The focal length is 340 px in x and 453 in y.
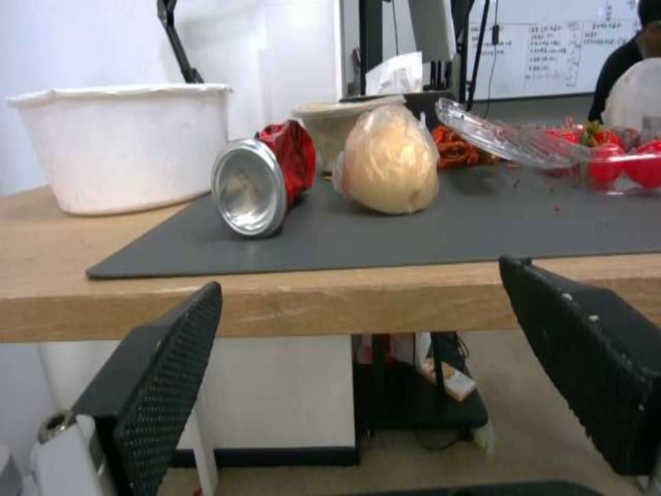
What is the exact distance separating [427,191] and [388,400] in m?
1.000

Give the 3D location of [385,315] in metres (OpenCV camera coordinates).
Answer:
(0.029, 0.025, 0.177)

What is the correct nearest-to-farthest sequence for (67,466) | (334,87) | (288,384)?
(67,466), (334,87), (288,384)

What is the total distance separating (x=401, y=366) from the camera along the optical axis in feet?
4.270

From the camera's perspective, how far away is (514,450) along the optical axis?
1.069 m

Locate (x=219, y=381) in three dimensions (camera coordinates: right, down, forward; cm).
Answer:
(-33.4, 29.4, 101.9)

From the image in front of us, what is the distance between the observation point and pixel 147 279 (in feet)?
0.667

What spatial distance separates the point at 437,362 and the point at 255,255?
1051 mm

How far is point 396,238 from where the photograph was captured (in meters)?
0.228

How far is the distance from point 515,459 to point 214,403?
0.945 metres

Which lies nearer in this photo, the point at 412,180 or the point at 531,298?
the point at 531,298

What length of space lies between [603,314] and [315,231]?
0.190 metres

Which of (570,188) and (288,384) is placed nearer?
(570,188)

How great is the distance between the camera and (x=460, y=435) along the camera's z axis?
112.7 cm

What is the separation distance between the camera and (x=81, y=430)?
6.4 centimetres

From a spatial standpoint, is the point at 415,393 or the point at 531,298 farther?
the point at 415,393

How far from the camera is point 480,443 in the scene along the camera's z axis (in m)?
1.074

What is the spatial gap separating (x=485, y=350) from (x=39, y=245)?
1.560m

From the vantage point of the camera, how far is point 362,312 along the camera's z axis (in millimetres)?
178

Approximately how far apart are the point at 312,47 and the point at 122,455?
2.497ft

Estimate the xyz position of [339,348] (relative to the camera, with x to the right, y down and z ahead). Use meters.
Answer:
(0.028, 0.210, 0.987)

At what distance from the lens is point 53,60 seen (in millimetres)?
809

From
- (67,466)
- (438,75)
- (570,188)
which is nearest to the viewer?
(67,466)
